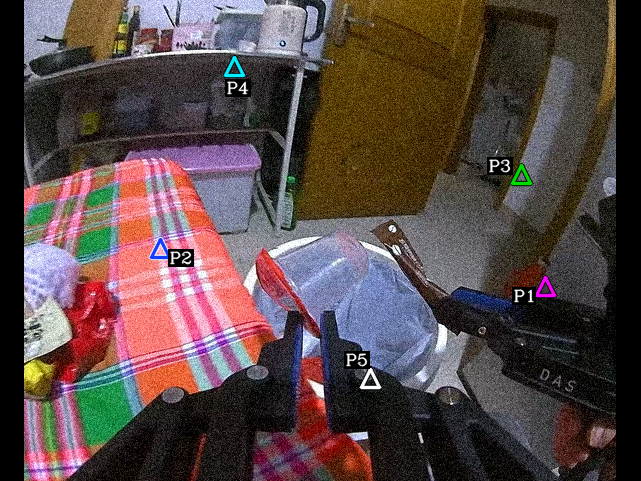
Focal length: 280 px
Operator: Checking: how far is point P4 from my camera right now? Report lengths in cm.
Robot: 86.2 cm
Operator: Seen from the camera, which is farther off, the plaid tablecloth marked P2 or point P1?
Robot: point P1
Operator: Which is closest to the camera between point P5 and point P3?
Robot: point P5
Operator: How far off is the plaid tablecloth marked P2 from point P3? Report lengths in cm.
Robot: 256.1 cm
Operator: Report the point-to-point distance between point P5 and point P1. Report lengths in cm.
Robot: 67.3 cm
